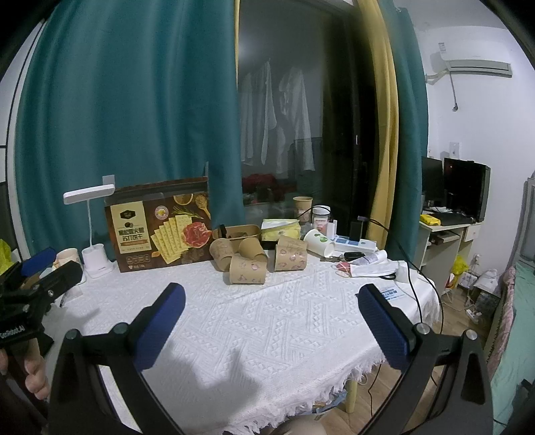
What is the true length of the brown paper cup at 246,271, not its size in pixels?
Approximately 8.6 centimeters.

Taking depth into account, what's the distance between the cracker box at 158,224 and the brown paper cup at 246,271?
It's about 29.2 centimeters.

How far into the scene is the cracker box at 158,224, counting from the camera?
It's 53.1 centimeters away.

